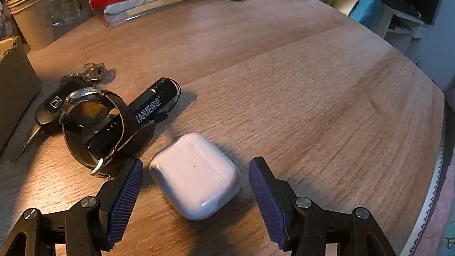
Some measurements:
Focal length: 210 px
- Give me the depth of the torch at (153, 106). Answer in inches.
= 6
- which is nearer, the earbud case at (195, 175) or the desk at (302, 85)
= earbud case
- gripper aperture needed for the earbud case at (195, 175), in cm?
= 4
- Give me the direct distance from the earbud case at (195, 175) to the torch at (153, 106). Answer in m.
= 0.07
